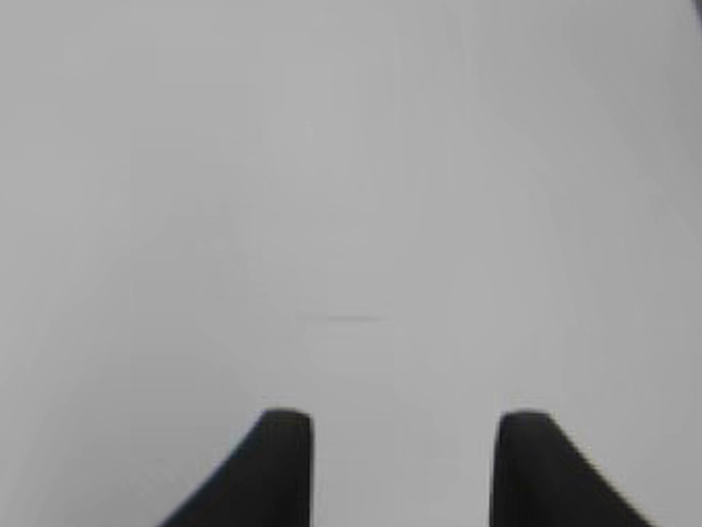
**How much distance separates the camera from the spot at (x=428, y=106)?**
19.8 inches.

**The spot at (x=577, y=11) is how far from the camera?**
21.9 inches.

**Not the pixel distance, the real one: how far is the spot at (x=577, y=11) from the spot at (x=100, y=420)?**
13.4 inches.

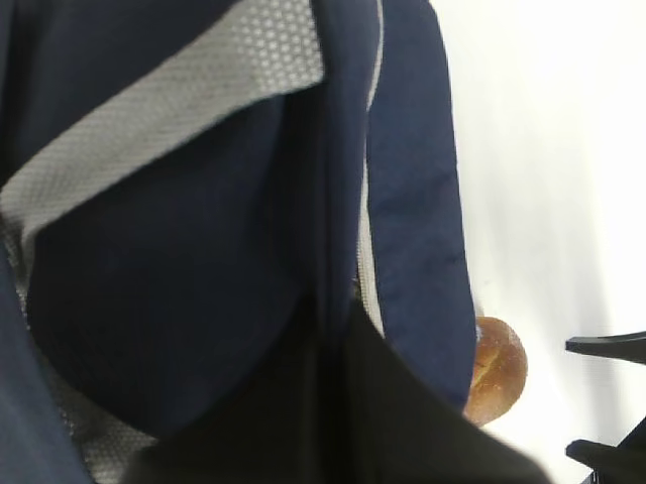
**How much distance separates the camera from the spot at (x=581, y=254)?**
20.1 inches.

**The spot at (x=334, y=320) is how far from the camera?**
4.1 inches.

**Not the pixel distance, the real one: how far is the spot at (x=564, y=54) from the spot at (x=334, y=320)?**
19.2 inches.

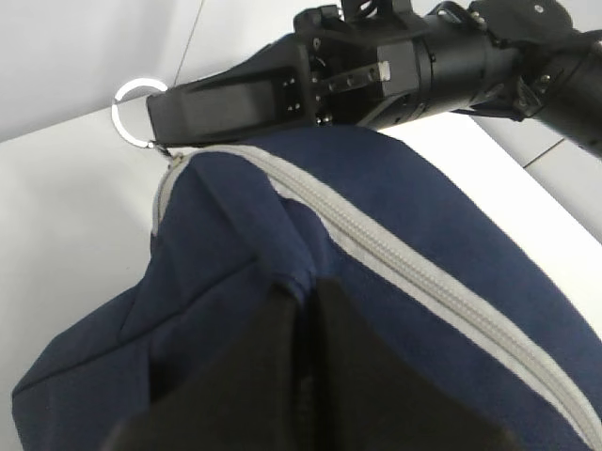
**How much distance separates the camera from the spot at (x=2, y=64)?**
12.2 inches.

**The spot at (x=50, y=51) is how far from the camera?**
13.1 inches.

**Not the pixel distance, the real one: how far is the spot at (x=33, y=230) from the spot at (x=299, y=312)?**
11.6 inches.

